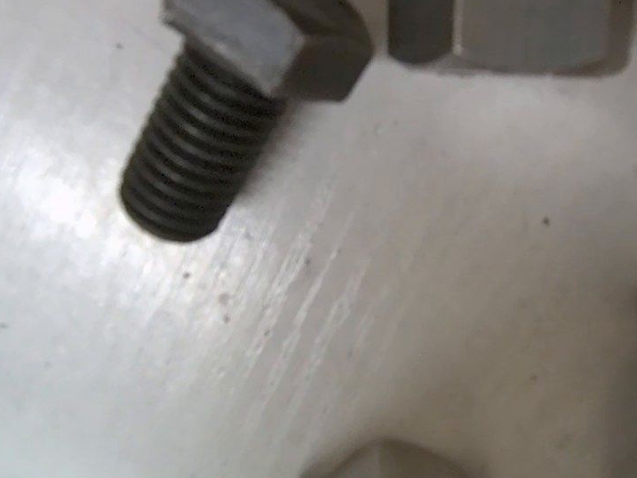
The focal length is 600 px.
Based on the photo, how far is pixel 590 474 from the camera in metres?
0.095

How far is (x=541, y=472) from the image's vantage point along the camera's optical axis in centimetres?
9.6

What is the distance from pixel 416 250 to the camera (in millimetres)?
86

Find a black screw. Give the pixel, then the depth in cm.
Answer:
[234, 63], 6.0 cm

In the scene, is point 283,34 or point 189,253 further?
point 189,253

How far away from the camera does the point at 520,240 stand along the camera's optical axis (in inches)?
3.32

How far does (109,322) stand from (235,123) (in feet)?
0.137

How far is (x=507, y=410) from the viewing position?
3.65 inches

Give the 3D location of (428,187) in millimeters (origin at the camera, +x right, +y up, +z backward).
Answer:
(16, 7, -83)

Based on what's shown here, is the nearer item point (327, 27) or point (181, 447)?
point (327, 27)

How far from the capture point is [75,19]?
0.266 feet

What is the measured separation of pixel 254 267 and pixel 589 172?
50 mm

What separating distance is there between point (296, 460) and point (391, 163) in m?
0.048

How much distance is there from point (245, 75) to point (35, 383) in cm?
6.4

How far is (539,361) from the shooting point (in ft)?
0.294

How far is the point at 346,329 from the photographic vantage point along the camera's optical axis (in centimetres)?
9.2

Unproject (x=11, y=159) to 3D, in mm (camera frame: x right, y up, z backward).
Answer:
(-42, 11, -88)
